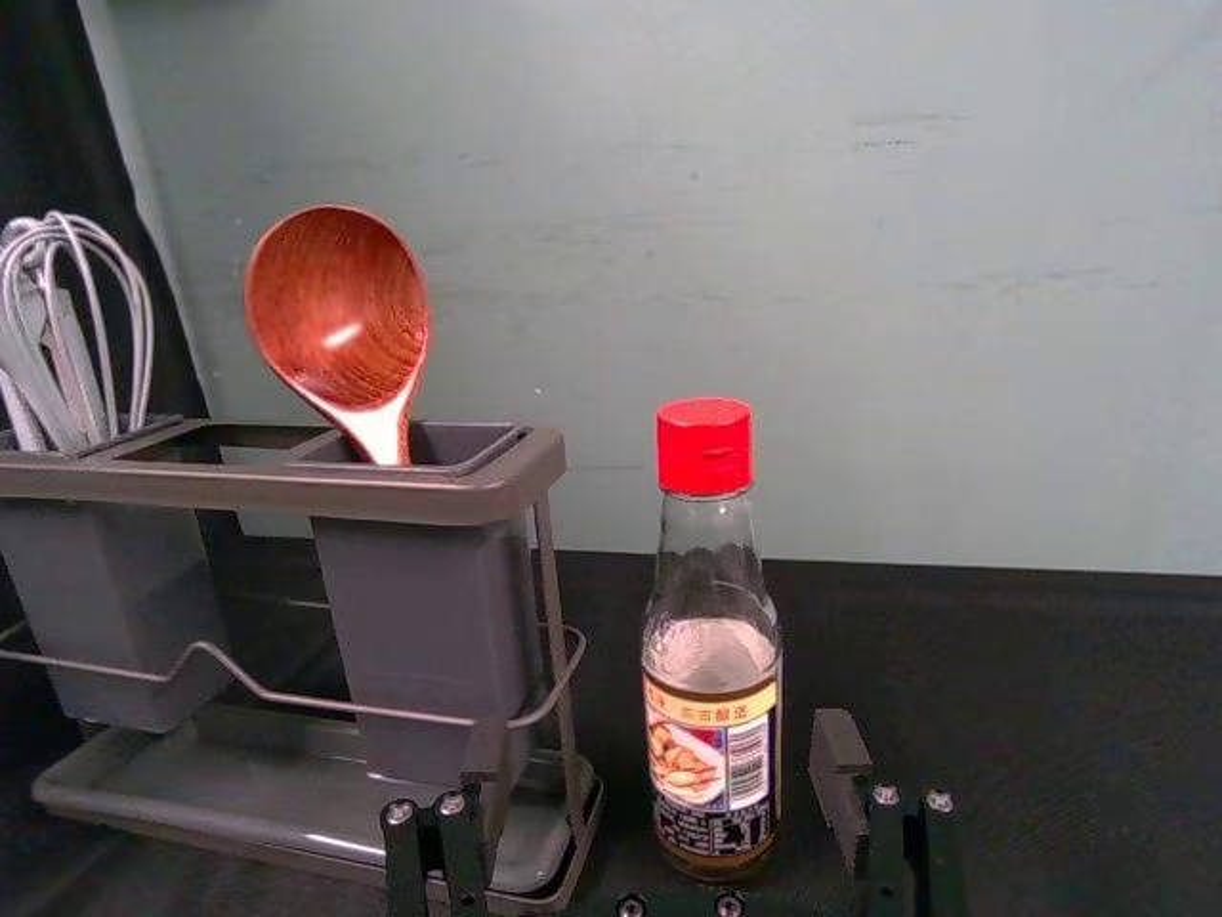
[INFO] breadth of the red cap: 0.027 m
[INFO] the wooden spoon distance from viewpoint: 0.263 m
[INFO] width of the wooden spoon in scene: 0.059 m
